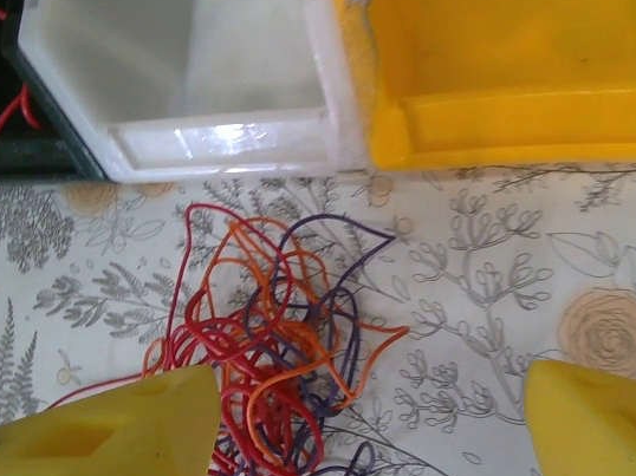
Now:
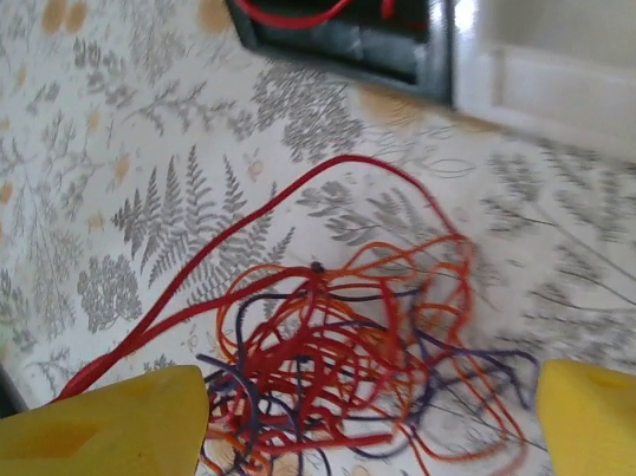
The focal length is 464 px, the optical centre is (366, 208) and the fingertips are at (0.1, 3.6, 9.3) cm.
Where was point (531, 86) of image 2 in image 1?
[152, 148]
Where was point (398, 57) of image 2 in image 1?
[56, 155]
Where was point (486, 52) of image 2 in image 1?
[104, 133]
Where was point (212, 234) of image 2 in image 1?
out of view
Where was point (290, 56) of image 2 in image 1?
out of view
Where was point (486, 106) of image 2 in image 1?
[131, 173]
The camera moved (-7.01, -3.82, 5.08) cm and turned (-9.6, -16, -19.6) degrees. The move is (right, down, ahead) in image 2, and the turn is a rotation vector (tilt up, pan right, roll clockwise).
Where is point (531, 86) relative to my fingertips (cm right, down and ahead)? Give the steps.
In image 1: (152, 148)
Lens distortion: small
With the camera's turn undone = (152, 148) rotated by (9.6, 16, 19.6) degrees = (330, 29)
Shift in x = 330 - 531 = -201 px
Pixels from centre = 330 - 366 = -36 px
Depth = (focal length · move right - pixels from centre · move ahead) / shift = (464 · (-7.01) - (-36) · 5.08) / (-201) = (-3252.64 - (-182.88)) / (-201) = -3069.76 / (-201) = 15.3 cm
Right of the camera = (x - centre x) · depth / focal length = (531 - 366) · 15.3 / 464 = 5.4 cm
Down from the camera = (y - centre y) · depth / focal length = (86 - 208) · 15.3 / 464 = -4.0 cm
Offset = (right, down, depth) - fingertips = (5.4, -4.0, 15.3) - (0.1, 3.6, 9.3) = (5.3, -7.6, 6.0) cm
Would the fingertips close on that exact spot? no
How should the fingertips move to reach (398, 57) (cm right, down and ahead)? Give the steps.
In image 1: (56, 155)
Lens distortion: small
With the camera's turn undone = (56, 155) rotated by (9.6, 16, 19.6) degrees = (250, 13)
Shift in x = 250 - 398 = -148 px
Pixels from centre = 250 - 366 = -116 px
Depth = (focal length · move right - pixels from centre · move ahead) / shift = (464 · (-7.01) - (-116) · 5.08) / (-148) = (-3252.64 - (-589.28)) / (-148) = -2663.36 / (-148) = 18.0 cm
Right of the camera = (x - centre x) · depth / focal length = (398 - 366) · 18.0 / 464 = 1.2 cm
Down from the camera = (y - centre y) · depth / focal length = (57 - 208) · 18.0 / 464 = -5.9 cm
Offset = (right, down, depth) - fingertips = (1.2, -5.9, 18.0) - (0.1, 3.6, 9.3) = (1.1, -9.5, 8.7) cm
Would the fingertips close on that exact spot? no
